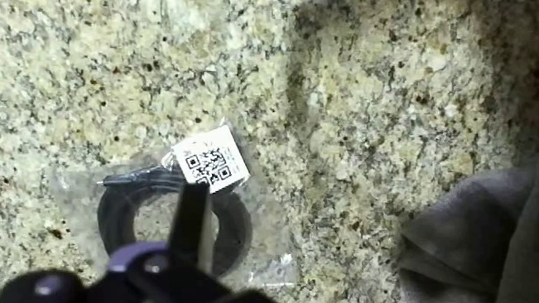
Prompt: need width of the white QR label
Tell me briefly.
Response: roughly 50 millimetres

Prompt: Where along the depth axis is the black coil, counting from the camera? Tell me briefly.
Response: Looks like 542 millimetres.

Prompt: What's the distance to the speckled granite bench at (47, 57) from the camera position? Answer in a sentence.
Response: The speckled granite bench sits about 503 millimetres away.

